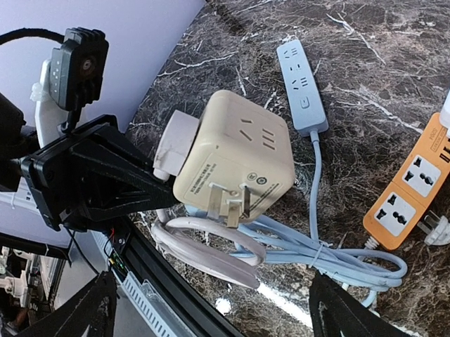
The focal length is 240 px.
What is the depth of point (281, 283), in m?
0.265
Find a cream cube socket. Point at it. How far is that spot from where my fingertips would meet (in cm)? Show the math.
Where the fingertips would meet: pixel (219, 291), depth: about 9.4 cm
Cream cube socket: pixel (238, 170), depth: about 12.7 cm
Ahead = object depth - fingertip depth = 12.7 - 9.4 = 3.3 cm
Right of the fingertips: about 1.0 cm
Down from the fingertips: about -5.1 cm
Total distance = sqrt(ahead^2 + right^2 + down^2) = sqrt(3.3^2 + 1.0^2 + (-5.1)^2) = 6.2 cm
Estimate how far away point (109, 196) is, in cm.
17.6
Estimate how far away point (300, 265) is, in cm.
26.0
